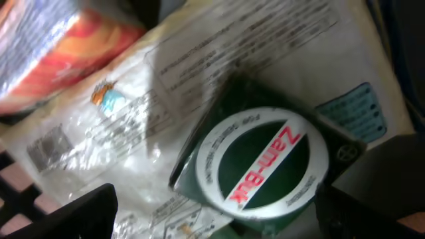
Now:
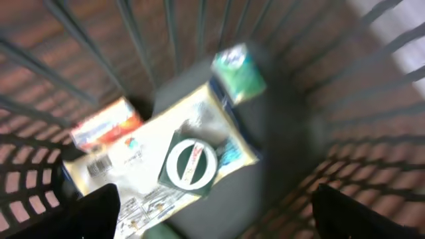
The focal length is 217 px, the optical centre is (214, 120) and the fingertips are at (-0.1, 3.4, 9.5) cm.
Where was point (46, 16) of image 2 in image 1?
out of view
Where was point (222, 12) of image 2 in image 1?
out of view
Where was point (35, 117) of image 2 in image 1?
out of view
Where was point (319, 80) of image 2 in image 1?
out of view
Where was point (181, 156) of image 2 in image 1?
[233, 148]
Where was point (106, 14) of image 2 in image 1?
out of view
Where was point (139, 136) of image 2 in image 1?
[128, 77]
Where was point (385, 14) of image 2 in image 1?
out of view
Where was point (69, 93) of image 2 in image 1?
out of view
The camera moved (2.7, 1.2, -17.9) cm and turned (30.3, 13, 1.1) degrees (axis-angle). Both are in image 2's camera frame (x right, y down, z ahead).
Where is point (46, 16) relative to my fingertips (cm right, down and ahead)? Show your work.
In image 1: out of view, so can't triangulate
Depth by eye ≈ 11.9 cm
Right of the camera ≈ -9.4 cm
Down from the camera ≈ -5.8 cm
From the fingertips = (right, down, depth) − fingertips = (-9.4, -5.8, 11.9) − (-0.1, 3.4, 9.5) = (-9.3, -9.2, 2.4) cm
Between the fingers? no
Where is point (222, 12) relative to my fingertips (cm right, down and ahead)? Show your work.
In image 1: out of view, so can't triangulate
Depth by eye ≈ 23.9 cm
Right of the camera ≈ 1.0 cm
Down from the camera ≈ -12.0 cm
From the fingertips = (right, down, depth) − fingertips = (1.0, -12.0, 23.9) − (-0.1, 3.4, 9.5) = (1.1, -15.4, 14.4) cm
Between the fingers? no
